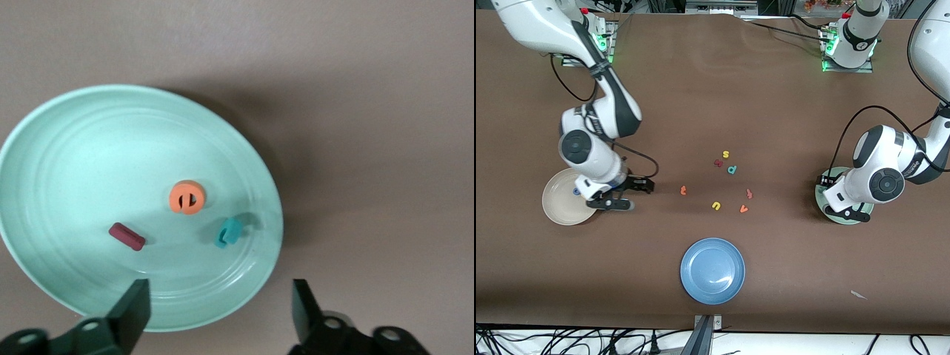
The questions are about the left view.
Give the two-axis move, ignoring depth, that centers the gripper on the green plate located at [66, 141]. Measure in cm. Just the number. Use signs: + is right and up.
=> (-10.6, 8.6)
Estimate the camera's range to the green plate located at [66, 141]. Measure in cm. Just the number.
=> 19.2
